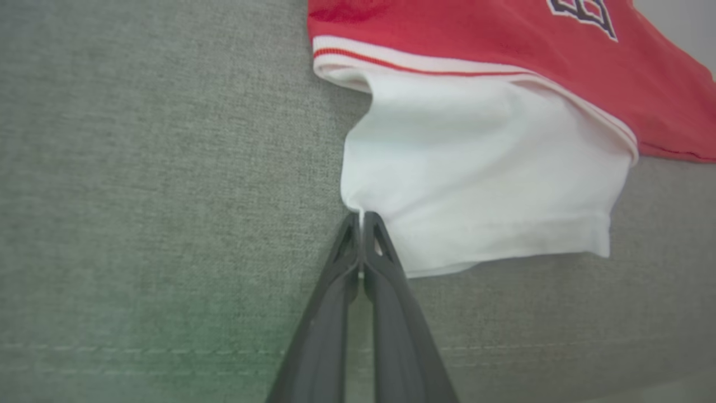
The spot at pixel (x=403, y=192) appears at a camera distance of 108 millimetres.
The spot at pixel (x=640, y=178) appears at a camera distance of 153 millimetres.
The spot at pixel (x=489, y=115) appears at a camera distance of 115 millimetres.
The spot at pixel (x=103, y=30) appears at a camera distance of 90 millimetres.
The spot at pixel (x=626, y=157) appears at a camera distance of 142 millimetres.
